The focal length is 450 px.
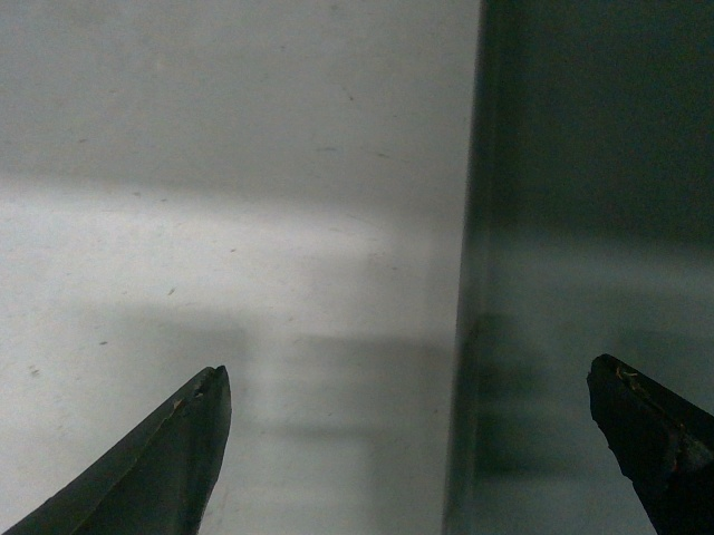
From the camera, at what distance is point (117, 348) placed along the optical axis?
118mm

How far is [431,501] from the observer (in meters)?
0.106

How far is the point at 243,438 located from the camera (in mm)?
112

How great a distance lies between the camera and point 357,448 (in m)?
0.116

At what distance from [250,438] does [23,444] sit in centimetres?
5.7

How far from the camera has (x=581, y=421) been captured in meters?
0.112

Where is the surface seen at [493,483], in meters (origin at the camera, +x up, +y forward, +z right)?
(-0.050, 0.110, 0.031)

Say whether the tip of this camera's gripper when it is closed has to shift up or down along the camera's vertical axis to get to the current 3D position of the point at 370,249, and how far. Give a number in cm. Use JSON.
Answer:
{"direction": "up", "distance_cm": 3.0}

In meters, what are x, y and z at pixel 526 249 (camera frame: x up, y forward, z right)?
(0.007, 0.119, 0.042)

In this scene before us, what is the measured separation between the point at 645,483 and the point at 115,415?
0.120 meters

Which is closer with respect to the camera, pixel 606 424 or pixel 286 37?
pixel 606 424

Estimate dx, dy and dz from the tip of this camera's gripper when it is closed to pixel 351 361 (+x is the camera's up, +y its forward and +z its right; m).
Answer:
(0.000, 0.018, -0.013)

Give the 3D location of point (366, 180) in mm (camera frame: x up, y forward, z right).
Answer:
(28, 129, 0)

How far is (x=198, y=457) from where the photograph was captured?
8.5cm

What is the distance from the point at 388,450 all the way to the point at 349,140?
87 mm

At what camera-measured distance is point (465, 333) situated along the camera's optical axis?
0.364ft

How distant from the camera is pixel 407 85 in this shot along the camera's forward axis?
13.5cm

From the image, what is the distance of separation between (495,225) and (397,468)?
2.68 inches

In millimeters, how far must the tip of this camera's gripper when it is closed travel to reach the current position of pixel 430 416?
14

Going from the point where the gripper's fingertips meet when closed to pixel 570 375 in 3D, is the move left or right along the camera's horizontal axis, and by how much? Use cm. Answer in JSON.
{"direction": "right", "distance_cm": 4.3}

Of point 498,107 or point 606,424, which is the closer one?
point 606,424

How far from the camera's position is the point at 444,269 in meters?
0.124

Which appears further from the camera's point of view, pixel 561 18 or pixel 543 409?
pixel 561 18

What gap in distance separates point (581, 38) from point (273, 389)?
0.136 m
